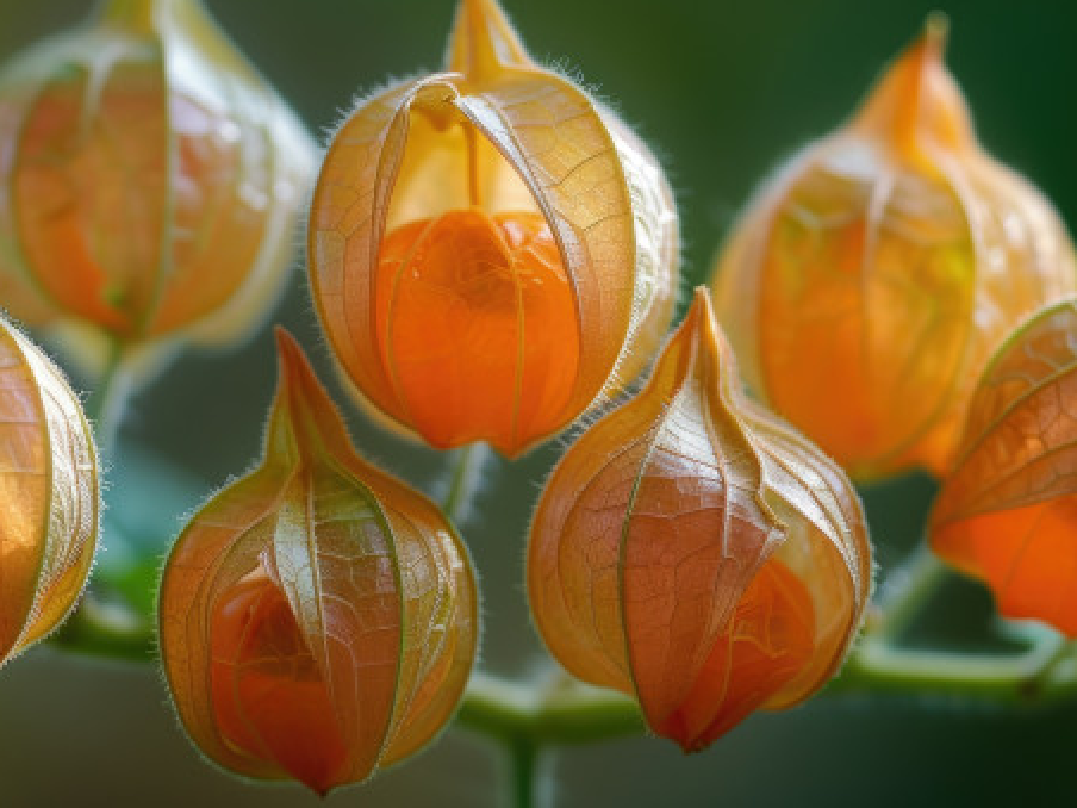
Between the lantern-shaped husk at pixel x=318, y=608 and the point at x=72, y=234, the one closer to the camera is the lantern-shaped husk at pixel x=318, y=608.
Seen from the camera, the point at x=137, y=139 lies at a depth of 11.9 inches.
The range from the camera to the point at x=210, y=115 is 12.0 inches.
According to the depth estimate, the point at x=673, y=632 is 9.5 inches from the camera.
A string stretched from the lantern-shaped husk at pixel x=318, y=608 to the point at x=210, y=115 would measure 3.3 inches.
